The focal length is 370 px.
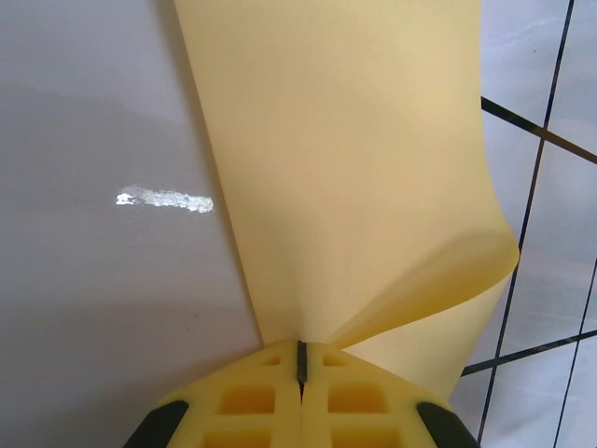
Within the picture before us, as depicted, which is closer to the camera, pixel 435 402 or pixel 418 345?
pixel 435 402

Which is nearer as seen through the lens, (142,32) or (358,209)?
(142,32)

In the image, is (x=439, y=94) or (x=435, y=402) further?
(x=439, y=94)

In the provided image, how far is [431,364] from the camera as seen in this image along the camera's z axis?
0.420 ft

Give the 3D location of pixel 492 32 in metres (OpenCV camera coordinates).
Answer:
(0.065, -0.064, 0.121)

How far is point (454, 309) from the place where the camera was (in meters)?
0.130

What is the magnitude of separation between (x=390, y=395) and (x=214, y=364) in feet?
0.130

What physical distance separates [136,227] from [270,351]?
0.040m

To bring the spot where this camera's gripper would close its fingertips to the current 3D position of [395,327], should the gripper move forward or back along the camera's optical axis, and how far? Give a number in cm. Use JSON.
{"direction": "forward", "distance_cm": 2.0}

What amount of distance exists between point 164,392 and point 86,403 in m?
0.015

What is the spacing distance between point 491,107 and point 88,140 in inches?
4.93

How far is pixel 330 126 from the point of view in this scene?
9.0 centimetres

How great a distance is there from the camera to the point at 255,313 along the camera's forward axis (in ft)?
0.285

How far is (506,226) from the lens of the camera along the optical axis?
14.3cm

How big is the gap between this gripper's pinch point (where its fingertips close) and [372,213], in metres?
0.043

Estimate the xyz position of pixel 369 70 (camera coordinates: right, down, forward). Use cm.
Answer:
(1.9, -4.0, 9.4)

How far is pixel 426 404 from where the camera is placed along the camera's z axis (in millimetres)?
62

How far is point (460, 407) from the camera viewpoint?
15.1cm

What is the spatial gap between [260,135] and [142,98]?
0.025 metres

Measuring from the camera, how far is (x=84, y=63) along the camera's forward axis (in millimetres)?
60

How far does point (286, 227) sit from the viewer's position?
0.088 meters

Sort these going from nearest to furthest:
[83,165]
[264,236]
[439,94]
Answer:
[83,165], [264,236], [439,94]

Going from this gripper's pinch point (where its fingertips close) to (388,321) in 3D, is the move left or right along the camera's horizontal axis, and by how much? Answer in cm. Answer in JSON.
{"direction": "right", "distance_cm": 2.6}

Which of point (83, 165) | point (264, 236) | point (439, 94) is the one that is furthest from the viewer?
point (439, 94)

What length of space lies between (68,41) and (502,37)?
0.427 feet

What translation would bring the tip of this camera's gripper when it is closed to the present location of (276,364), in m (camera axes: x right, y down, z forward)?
(-0.006, -0.004, -0.014)

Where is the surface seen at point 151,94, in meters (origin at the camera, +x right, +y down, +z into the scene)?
(-0.026, -0.024, 0.067)
